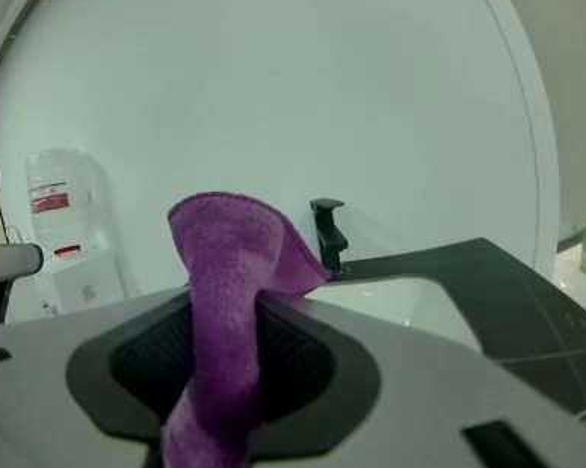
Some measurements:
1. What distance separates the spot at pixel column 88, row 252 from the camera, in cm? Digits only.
73.0
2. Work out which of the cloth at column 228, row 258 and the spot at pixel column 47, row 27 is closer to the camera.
cloth at column 228, row 258
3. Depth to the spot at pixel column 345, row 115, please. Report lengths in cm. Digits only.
53.9
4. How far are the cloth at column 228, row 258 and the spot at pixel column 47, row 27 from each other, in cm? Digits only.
194.8
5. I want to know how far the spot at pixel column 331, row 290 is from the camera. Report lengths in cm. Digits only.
62.1
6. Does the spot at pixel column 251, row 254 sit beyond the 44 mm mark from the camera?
yep
